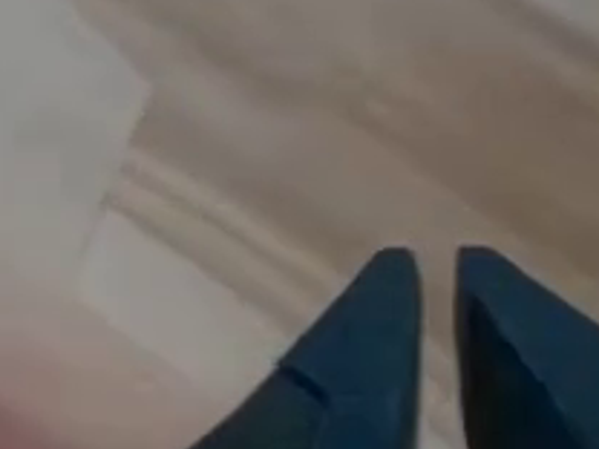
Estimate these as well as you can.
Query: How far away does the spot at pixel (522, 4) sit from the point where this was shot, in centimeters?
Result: 11.9 centimeters.
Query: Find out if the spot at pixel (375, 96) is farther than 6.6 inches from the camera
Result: No.
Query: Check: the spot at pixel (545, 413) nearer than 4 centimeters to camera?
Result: No.
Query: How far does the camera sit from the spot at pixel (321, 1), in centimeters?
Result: 12.8 centimeters.
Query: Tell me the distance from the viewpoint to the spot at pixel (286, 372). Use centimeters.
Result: 7.5 centimeters.
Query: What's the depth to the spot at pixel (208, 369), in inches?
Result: 5.9 inches.
